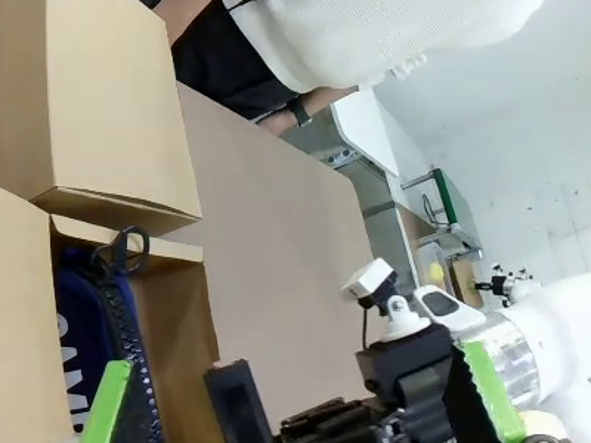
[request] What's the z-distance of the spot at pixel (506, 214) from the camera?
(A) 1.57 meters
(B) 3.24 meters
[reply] B
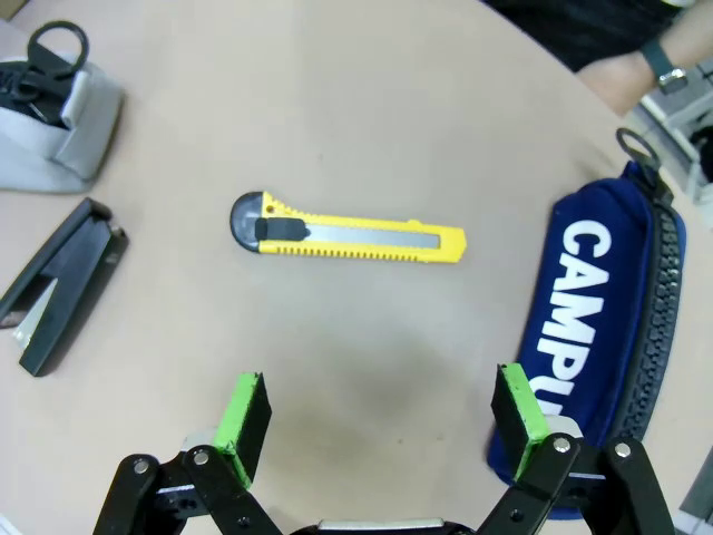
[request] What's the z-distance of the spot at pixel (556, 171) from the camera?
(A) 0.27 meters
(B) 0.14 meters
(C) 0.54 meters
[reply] A
